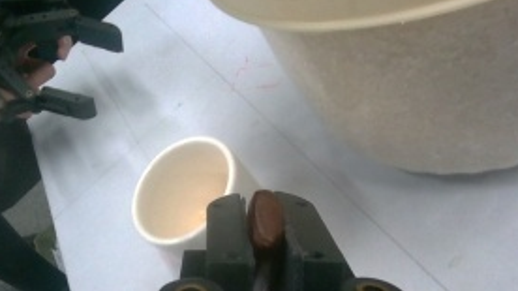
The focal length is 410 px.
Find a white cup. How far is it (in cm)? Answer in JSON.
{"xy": [186, 190], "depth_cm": 24.0}
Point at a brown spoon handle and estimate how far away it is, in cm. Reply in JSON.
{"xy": [265, 222], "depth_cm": 9.5}
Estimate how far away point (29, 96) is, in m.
0.311
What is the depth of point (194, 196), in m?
0.245
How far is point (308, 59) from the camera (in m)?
0.160
